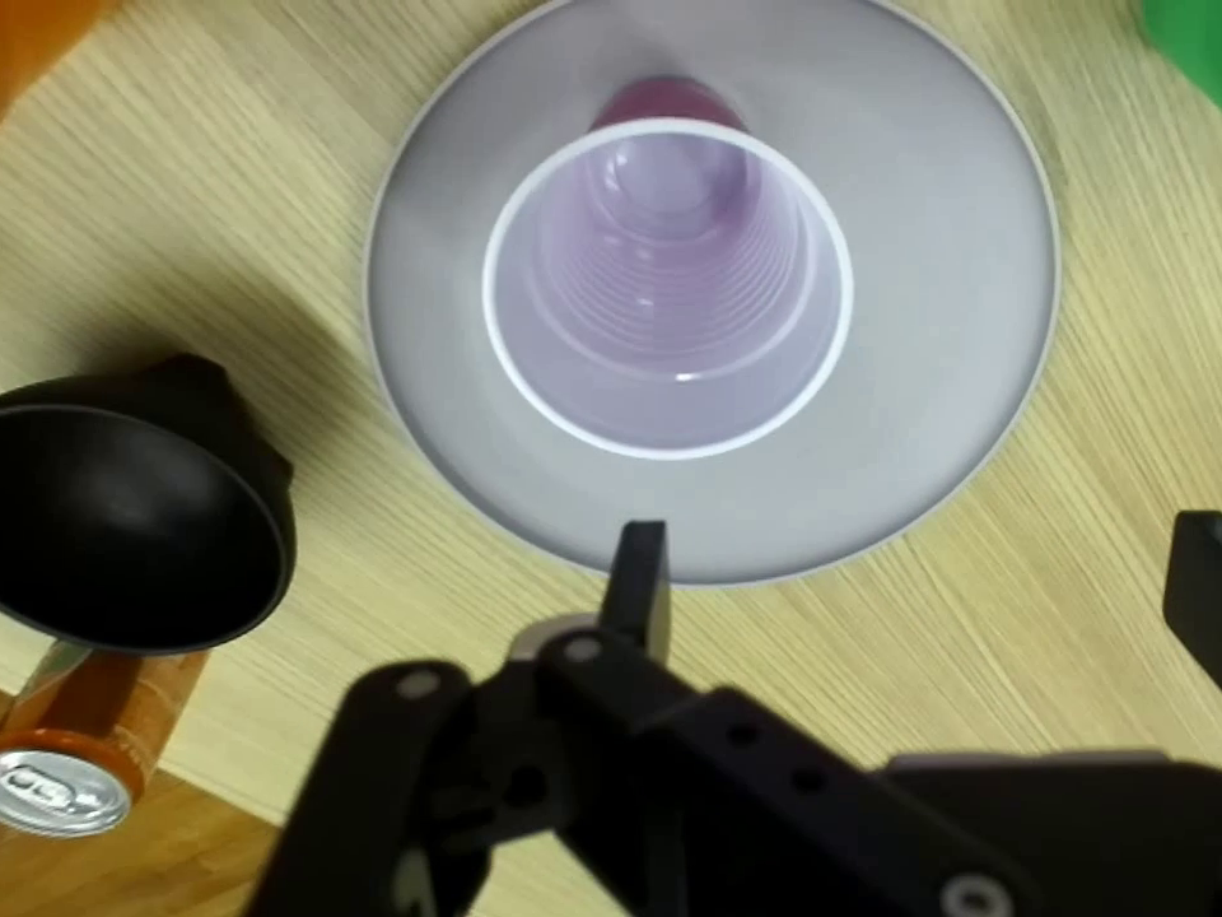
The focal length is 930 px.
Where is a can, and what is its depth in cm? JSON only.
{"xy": [99, 732], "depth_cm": 35.3}
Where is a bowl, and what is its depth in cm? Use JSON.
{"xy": [111, 521], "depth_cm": 38.2}
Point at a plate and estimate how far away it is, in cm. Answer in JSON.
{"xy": [940, 317], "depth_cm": 37.6}
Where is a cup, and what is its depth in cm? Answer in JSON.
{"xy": [671, 306], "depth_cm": 30.9}
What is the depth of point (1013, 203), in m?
0.343
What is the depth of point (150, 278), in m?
0.344
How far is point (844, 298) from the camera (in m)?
0.235
